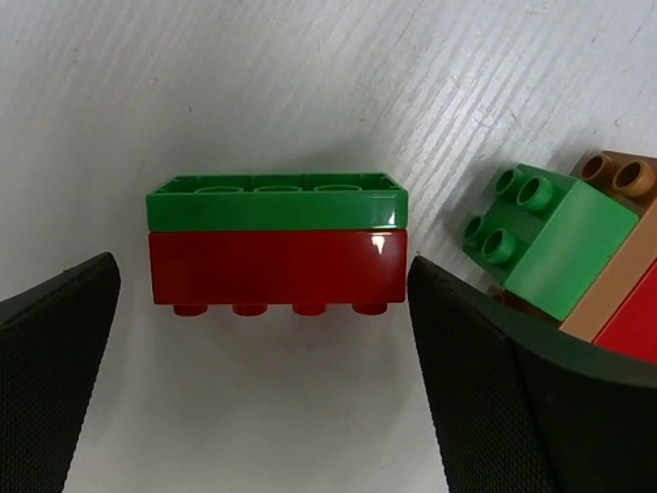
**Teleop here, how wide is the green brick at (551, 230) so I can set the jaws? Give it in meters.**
0.033 m

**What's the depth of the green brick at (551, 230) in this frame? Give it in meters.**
0.124 m.

